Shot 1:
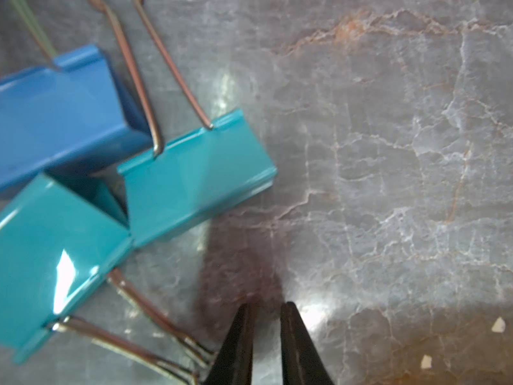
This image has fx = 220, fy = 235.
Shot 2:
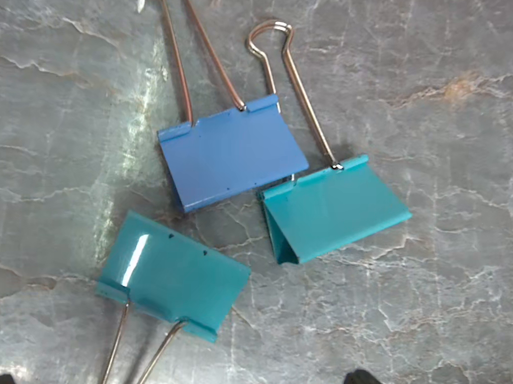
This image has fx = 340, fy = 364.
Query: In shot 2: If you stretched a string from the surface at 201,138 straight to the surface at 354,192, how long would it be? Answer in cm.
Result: 6.9 centimeters
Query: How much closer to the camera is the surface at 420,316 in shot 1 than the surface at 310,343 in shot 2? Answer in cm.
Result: 5.5 centimeters
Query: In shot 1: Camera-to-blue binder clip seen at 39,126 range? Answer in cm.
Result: 6.8 centimeters
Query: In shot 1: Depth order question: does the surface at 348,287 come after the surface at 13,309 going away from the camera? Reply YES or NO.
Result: YES
